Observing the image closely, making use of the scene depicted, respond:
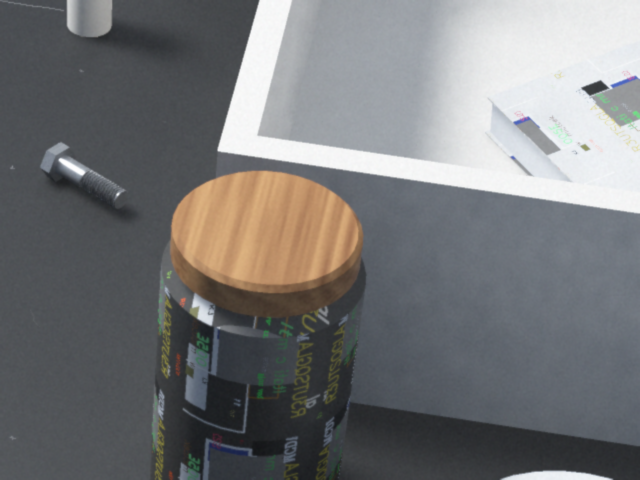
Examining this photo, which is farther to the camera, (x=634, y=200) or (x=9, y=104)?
(x=9, y=104)

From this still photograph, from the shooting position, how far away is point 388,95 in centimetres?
101.8

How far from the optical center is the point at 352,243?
0.708 metres

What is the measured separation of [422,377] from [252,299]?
6.34 inches

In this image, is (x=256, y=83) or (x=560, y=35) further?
(x=560, y=35)

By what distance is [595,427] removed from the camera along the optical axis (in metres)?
0.837

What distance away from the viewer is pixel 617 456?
2.737ft

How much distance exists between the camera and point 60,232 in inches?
36.01

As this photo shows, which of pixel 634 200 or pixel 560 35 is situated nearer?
pixel 634 200

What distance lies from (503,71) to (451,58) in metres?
0.028

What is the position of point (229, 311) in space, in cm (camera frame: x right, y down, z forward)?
(-3.1, 2.5, 69.7)

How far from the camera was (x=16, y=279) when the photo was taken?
887mm

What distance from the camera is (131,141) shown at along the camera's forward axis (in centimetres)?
97.3

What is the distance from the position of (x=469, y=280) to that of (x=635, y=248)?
0.067 m

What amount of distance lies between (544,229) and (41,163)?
27.2 centimetres

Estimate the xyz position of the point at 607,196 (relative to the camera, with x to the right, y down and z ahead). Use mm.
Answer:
(110, -17, 772)

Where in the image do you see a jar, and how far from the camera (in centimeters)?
(257, 331), 69.6 centimeters

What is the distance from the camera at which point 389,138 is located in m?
0.989
